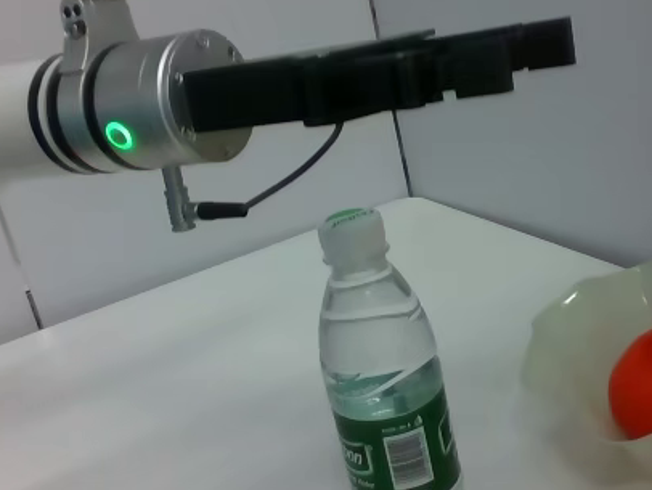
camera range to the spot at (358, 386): 477 mm.
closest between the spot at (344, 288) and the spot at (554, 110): The spot at (344, 288).
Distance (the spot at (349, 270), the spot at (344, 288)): 10 mm.
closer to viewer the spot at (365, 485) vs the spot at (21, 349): The spot at (365, 485).
